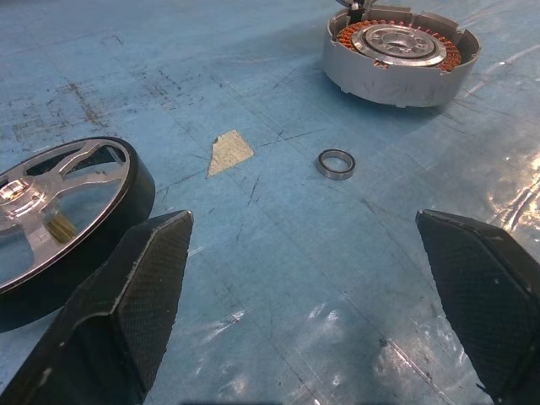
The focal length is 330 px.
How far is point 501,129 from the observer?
20.0 cm

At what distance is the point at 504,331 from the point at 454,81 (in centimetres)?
16.6

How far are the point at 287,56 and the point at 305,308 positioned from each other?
19.7cm

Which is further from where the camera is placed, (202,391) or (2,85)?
(2,85)

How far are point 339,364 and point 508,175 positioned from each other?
0.14 m

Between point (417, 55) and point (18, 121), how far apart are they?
0.24 metres

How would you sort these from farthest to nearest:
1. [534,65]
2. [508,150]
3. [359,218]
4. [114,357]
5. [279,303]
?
[534,65] → [508,150] → [359,218] → [279,303] → [114,357]

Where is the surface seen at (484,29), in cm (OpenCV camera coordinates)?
(18.8, -15.3, 28.6)

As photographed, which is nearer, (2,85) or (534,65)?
(2,85)

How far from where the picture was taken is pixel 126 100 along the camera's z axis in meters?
0.21

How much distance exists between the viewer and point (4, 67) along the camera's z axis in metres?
0.23

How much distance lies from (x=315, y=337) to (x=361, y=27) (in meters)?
0.20

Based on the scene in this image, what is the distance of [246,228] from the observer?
14.8 centimetres

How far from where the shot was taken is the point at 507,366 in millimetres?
65

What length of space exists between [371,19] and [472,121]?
0.10 metres

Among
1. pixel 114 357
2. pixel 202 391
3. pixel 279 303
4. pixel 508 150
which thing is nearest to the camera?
pixel 114 357

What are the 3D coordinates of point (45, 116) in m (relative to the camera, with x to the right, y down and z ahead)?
(-0.134, -0.052, 0.195)

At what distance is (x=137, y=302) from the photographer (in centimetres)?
6.6

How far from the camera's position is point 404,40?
0.21 m

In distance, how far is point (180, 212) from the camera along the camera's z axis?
0.321 feet

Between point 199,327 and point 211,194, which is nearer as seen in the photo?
point 199,327

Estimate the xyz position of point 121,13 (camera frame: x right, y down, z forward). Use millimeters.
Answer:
(-131, -168, 289)

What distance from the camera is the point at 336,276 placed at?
133 mm
